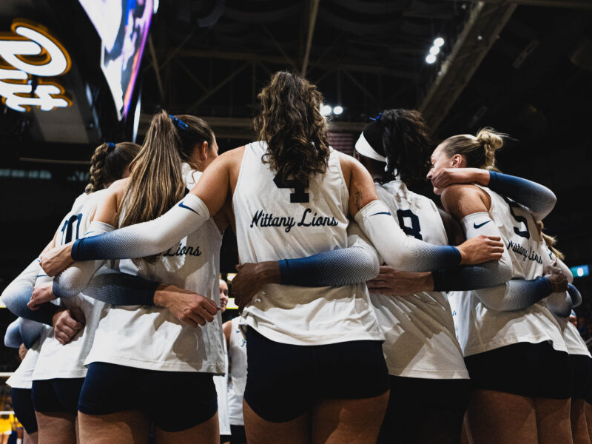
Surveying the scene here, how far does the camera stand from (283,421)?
136 centimetres

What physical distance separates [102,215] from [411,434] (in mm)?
1226

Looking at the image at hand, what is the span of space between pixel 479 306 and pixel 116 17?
3568mm

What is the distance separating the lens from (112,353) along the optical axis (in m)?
1.56

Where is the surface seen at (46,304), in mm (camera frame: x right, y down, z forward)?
(-975, 322, 2145)

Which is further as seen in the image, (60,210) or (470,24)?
(60,210)

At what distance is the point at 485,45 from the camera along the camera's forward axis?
8.81 m

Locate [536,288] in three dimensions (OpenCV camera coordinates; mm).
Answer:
(920, 254, 2070)

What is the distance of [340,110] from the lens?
29.0 ft

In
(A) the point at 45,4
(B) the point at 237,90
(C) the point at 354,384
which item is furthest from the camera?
(B) the point at 237,90

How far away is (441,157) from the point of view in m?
2.52

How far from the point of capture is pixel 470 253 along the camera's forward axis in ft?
5.94

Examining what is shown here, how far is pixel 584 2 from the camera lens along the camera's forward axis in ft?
27.9

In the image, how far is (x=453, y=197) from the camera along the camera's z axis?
2171 millimetres

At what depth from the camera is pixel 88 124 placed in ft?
18.9

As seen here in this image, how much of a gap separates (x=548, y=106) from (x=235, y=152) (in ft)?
51.1

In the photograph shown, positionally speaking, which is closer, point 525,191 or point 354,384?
point 354,384

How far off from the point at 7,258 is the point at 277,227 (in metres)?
19.6

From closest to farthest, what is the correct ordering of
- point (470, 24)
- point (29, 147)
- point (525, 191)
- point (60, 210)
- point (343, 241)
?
point (343, 241)
point (525, 191)
point (29, 147)
point (470, 24)
point (60, 210)

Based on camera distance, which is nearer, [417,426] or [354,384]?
[354,384]

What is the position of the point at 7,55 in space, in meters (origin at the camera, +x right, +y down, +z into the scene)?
(-2.32, -1.34, 4.42)

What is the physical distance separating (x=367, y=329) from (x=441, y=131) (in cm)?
1279

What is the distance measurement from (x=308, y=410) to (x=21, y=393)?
1.54 meters
